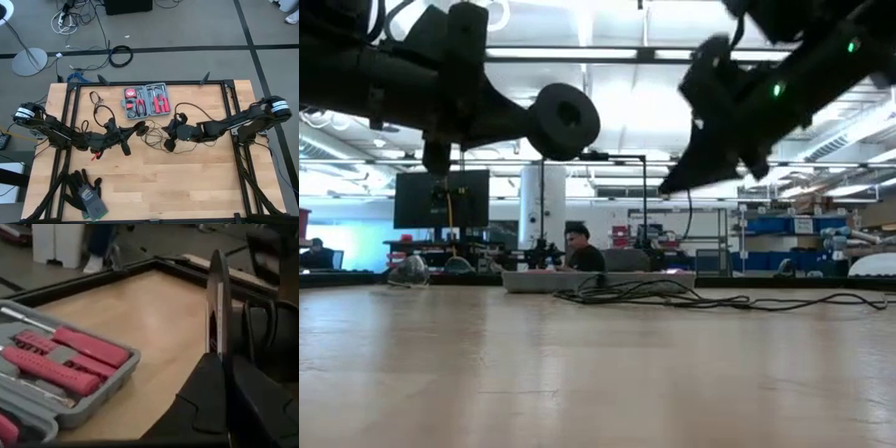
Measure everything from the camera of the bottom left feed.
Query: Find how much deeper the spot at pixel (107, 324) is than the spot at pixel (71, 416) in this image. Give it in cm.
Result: 19.1 centimeters.
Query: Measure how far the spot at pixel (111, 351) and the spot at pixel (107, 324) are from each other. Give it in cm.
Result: 10.9 centimeters.
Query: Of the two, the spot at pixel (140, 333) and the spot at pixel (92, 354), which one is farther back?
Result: The spot at pixel (140, 333).
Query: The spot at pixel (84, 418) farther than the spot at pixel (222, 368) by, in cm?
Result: 21.3 centimeters.
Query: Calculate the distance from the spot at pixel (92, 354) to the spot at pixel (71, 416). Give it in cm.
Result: 9.9 centimeters.
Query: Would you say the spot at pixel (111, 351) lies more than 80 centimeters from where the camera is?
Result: No.
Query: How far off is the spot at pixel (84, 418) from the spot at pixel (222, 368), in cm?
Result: 23.3 centimeters.
